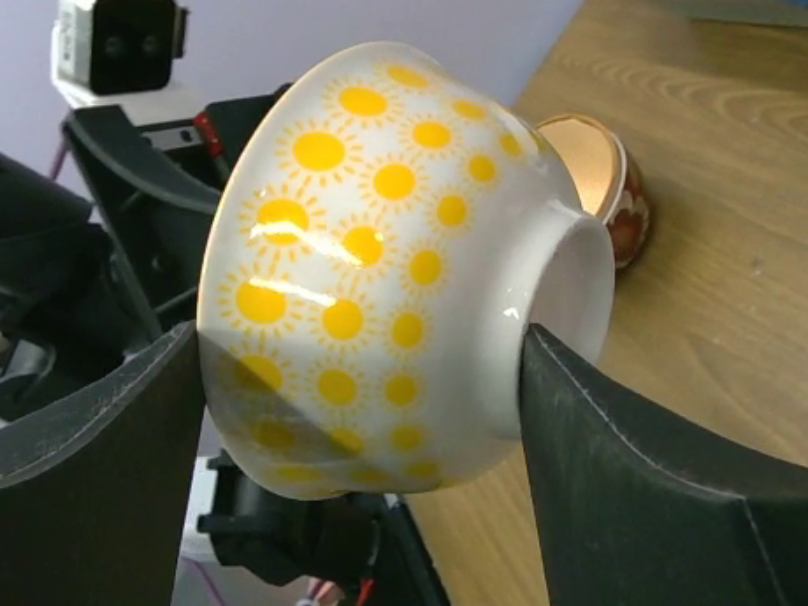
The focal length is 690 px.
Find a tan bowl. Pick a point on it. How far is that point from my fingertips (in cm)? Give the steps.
Where the fingertips would meet: at (362, 341), depth ≈ 14.9 cm
Tan bowl: at (594, 157), depth ≈ 45.2 cm
Ahead = object depth - fingertip depth = 45.2 - 14.9 = 30.3 cm
Right of the fingertips ≈ 13.9 cm
Down from the fingertips ≈ -8.0 cm
Straight-line distance = √(ahead² + right² + down²) = √(30.3² + 13.9² + (-8.0)²) = 34.3 cm
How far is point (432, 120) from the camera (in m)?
0.144
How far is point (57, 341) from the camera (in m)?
0.338
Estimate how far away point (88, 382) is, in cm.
34.7
